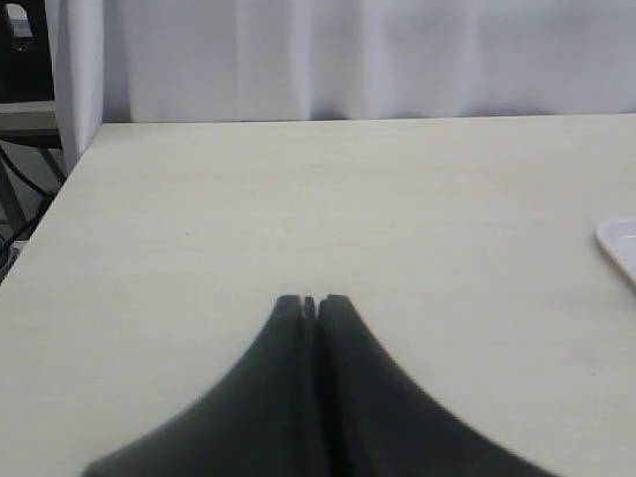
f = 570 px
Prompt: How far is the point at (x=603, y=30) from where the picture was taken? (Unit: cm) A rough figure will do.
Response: 65 centimetres

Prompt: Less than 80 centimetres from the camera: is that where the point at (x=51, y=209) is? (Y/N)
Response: Y

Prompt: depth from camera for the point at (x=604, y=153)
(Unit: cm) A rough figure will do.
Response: 62 centimetres

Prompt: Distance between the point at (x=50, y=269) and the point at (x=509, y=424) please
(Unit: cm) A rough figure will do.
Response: 36 centimetres

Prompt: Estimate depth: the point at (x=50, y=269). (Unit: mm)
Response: 459 millimetres

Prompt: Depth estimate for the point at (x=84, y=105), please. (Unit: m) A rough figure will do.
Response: 0.63 metres

